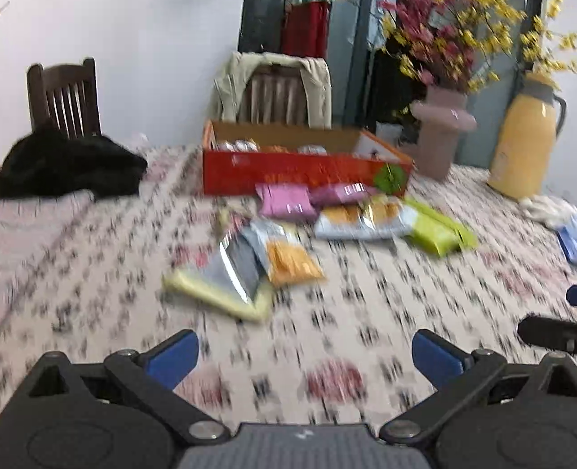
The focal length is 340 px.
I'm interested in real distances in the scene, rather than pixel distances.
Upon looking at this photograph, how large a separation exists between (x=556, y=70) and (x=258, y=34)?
1671mm

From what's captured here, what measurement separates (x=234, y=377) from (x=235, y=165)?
0.307 m

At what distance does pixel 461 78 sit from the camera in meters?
0.584

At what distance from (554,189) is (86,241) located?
8.556 feet

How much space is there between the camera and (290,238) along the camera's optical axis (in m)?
0.343

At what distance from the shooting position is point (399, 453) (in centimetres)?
4.9

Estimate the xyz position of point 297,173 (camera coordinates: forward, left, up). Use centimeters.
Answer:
(47.0, -1.3, 8.6)

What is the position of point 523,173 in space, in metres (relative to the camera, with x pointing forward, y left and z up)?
(0.610, -0.521, 0.143)

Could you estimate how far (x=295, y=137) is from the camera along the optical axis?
0.660 meters

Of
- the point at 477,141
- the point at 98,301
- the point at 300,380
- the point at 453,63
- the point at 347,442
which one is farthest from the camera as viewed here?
the point at 477,141

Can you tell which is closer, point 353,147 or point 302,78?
point 353,147

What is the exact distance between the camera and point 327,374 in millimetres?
219

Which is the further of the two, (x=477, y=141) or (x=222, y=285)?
(x=477, y=141)

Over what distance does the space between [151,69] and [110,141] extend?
137.1 cm

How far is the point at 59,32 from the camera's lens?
29.61 inches

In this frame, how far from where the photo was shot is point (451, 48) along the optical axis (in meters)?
0.507

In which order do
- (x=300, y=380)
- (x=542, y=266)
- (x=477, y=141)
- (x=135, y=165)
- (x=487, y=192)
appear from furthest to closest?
(x=477, y=141) → (x=487, y=192) → (x=135, y=165) → (x=542, y=266) → (x=300, y=380)

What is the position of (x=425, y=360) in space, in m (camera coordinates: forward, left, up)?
(0.112, -0.051, -0.047)

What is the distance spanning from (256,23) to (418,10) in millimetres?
1478

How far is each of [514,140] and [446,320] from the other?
57.0 centimetres

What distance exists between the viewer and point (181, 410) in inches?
2.53

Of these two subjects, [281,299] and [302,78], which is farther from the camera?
[302,78]

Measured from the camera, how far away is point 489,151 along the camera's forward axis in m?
2.420
